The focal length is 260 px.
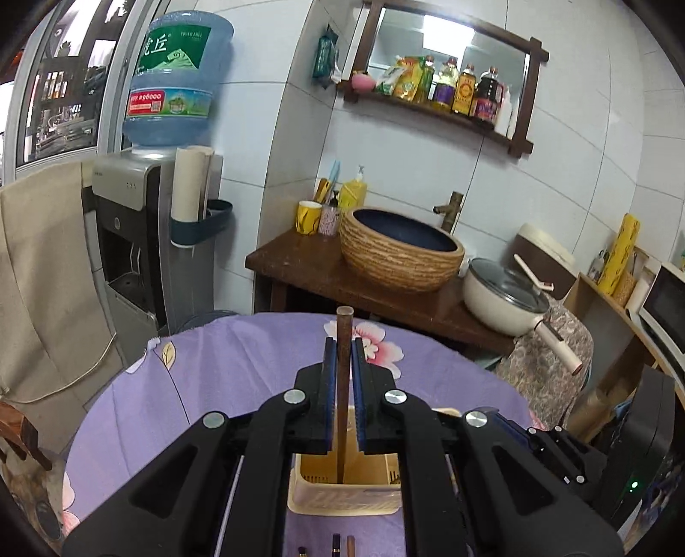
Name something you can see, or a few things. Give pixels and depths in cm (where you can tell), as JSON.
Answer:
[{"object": "holder", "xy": [342, 499], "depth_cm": 15.2}, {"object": "brown chopstick", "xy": [342, 385]}]

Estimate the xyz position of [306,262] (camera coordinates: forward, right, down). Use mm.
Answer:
(741, -101, -41)

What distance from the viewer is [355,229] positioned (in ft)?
2.19

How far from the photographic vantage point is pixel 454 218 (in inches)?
34.31

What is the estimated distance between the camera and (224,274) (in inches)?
32.61

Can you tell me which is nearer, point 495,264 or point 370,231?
point 370,231

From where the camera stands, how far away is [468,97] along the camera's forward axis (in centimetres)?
67.2

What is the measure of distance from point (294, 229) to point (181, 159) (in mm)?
536

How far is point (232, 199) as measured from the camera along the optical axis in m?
0.71

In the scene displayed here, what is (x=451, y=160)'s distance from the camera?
0.86 meters

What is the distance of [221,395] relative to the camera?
31.0 cm

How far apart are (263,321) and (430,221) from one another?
30.59 inches

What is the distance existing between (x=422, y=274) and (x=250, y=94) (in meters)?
0.67

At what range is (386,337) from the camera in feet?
1.71

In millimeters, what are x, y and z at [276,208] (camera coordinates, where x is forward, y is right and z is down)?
(784, -205, -213)

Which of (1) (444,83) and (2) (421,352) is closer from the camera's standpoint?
(2) (421,352)

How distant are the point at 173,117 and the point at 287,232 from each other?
557 millimetres

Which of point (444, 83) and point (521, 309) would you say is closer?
point (521, 309)
